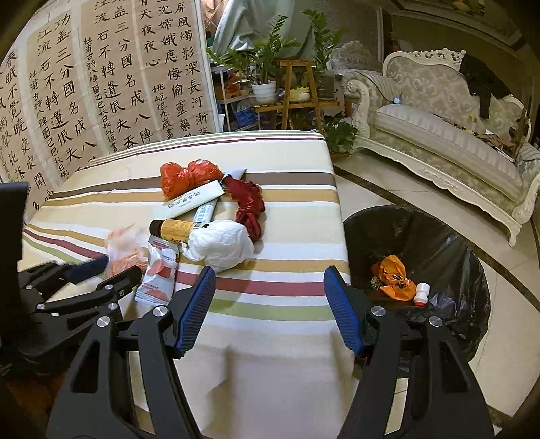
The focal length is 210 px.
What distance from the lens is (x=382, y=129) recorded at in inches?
49.04

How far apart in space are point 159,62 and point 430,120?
1.639m

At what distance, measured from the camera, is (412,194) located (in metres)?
1.164

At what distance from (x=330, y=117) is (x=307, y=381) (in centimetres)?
260.2

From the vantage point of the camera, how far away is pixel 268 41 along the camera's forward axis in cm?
90.8

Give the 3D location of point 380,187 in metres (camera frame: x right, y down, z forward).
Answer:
(0.733, -0.206, 1.237)

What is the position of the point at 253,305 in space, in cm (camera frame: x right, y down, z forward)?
(-1.2, 6.3, 14.1)

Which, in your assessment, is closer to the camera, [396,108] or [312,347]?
[312,347]

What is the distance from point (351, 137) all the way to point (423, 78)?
1064 mm

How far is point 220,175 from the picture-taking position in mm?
263

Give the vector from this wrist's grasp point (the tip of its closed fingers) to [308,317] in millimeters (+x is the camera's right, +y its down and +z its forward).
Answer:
(25, 32, 1)

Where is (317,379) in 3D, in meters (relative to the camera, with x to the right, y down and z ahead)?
(0.029, 0.098, 0.097)

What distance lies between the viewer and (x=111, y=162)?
0.416m

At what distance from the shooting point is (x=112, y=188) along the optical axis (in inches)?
11.78

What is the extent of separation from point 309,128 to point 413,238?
1.213 meters

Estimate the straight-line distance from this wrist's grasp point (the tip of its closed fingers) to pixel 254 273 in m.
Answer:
0.036

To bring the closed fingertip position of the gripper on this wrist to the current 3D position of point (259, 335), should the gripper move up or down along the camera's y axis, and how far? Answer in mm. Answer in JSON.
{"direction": "down", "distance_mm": 42}

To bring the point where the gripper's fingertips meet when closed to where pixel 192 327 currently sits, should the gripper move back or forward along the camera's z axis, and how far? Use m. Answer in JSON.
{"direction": "back", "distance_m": 0.052}

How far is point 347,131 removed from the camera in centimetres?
130.9

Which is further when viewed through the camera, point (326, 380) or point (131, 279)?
point (131, 279)

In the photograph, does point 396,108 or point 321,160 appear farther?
point 396,108

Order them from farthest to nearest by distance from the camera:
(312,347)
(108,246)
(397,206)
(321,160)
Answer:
1. (397,206)
2. (321,160)
3. (108,246)
4. (312,347)

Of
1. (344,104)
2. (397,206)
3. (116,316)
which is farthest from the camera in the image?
(344,104)

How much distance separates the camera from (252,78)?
113.0 cm

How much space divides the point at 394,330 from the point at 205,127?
3.893 ft

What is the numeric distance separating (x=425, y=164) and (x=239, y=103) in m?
1.377

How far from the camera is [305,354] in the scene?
0.363 ft
